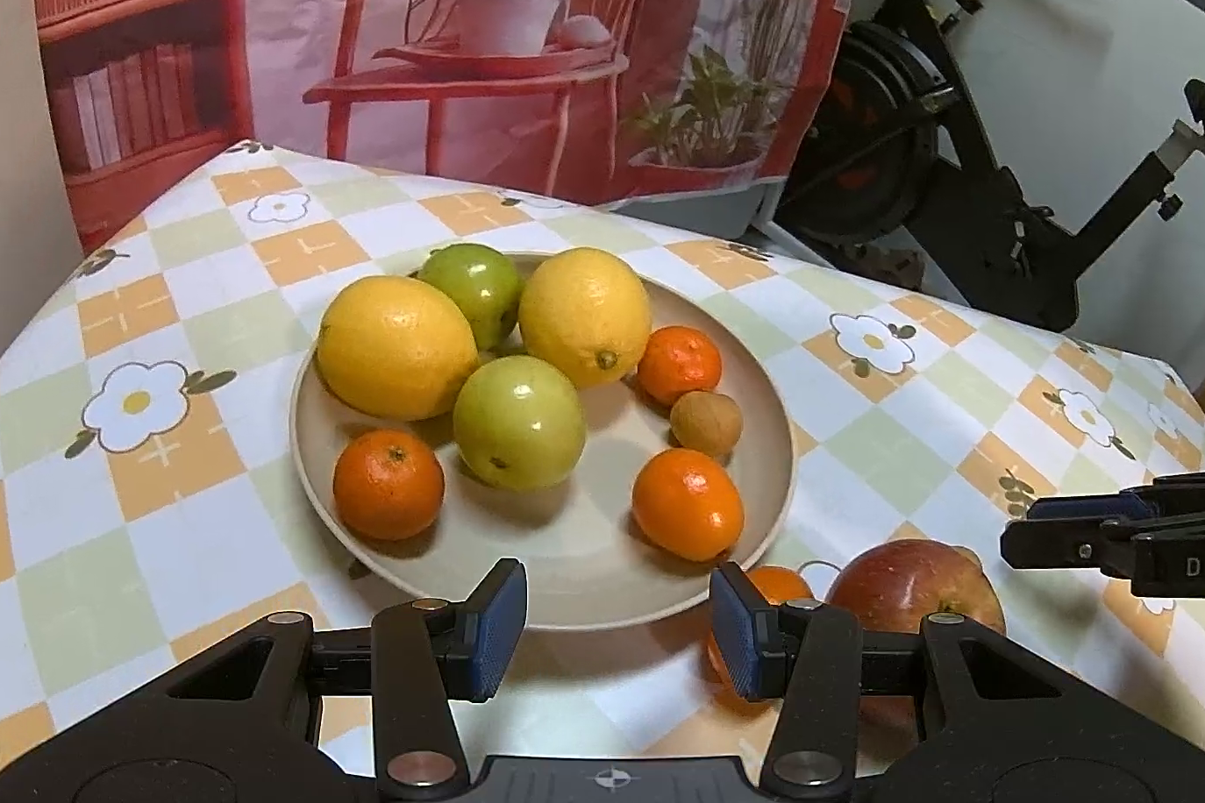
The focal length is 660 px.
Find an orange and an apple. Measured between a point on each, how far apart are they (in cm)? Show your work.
Orange: at (390, 483), depth ≈ 20.1 cm
Apple: at (517, 415), depth ≈ 21.6 cm
Gap in the image plane ≈ 4.5 cm
Depth gap = 21.6 - 20.1 = 1.5 cm
Straight-line distance = √(gap in the image plane² + depth gap²) = √(4.5² + 1.5²) = 4.7 cm
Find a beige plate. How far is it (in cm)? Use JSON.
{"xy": [595, 573], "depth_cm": 22.7}
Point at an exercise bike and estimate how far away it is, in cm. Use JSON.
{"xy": [873, 174], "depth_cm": 121.9}
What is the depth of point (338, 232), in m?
0.351
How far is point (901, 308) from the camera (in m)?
0.421
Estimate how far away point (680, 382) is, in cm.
27.6
